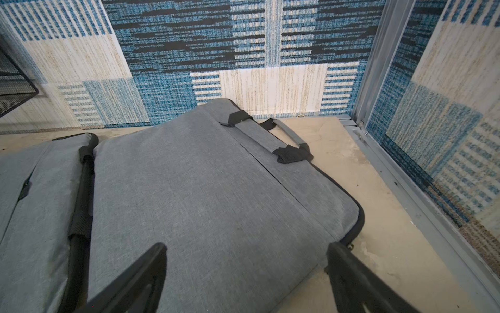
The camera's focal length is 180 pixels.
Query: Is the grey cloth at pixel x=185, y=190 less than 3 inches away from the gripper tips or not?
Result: no
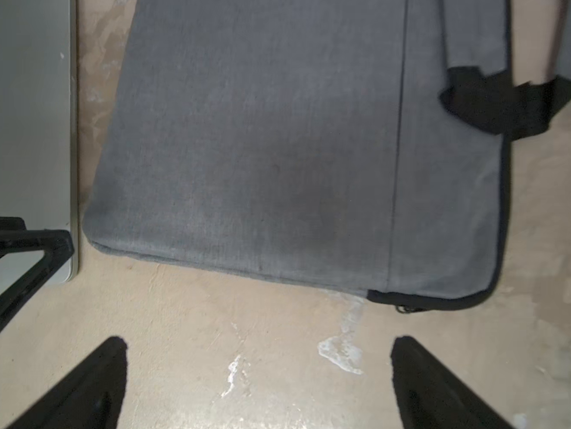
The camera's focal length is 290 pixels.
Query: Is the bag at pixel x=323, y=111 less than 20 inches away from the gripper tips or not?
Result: yes
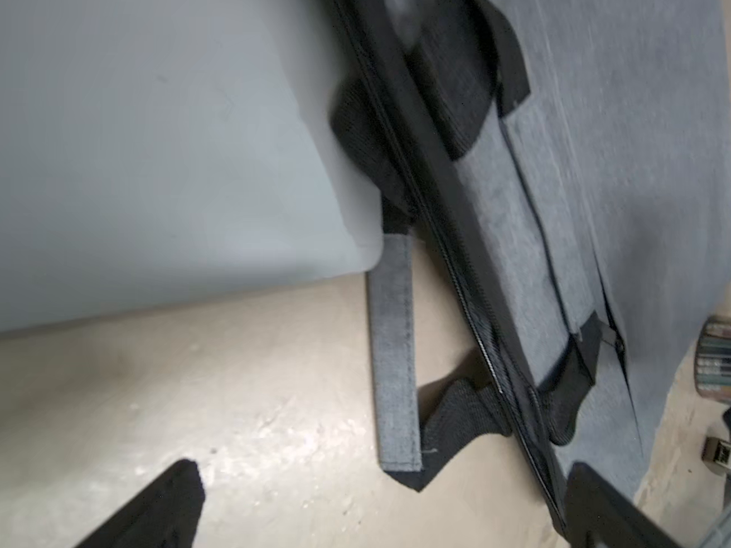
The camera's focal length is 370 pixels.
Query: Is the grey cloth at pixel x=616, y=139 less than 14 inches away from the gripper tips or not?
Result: yes
